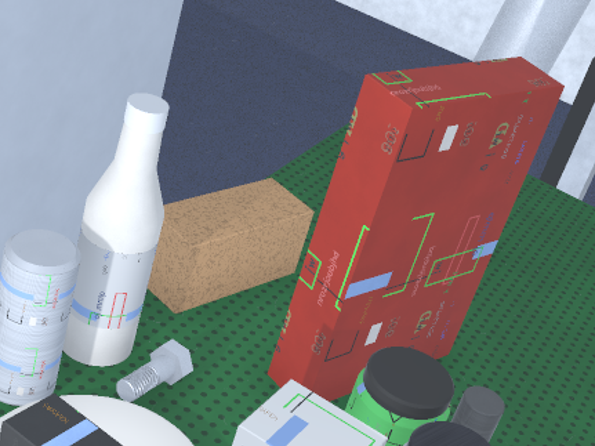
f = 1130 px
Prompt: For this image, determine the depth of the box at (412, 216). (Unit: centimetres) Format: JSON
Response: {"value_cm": 88.5}

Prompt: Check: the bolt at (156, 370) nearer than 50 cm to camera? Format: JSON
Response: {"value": false}

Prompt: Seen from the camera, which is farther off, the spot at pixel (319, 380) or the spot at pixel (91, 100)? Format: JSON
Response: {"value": "spot at pixel (91, 100)"}

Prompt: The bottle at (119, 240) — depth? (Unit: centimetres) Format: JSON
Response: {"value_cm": 87.3}

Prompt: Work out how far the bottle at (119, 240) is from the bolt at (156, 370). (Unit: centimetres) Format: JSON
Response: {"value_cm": 11.6}

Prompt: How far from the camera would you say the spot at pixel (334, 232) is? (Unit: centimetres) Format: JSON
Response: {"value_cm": 88.6}

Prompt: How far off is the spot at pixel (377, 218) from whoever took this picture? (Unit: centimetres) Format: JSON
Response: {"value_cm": 85.5}

